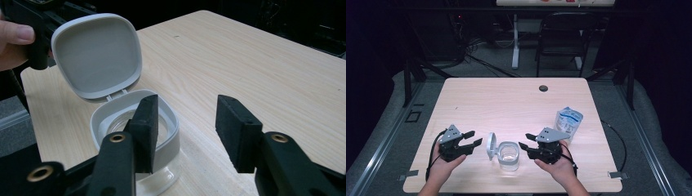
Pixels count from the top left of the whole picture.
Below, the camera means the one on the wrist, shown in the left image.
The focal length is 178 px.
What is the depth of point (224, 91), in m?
0.336
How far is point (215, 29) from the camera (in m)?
0.529
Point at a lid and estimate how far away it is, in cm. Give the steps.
Position in the image: (95, 52)
Edge pixels: (59, 68), (138, 41)
Span in the image = sqrt((138 - 59)**2 + (68 - 41)**2) = 83 px
Real span ~ 7.4 cm
Depth = focal length * real span / span in the image = 178 * 7.4 / 83 = 15.9 cm
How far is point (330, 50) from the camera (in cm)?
158.6
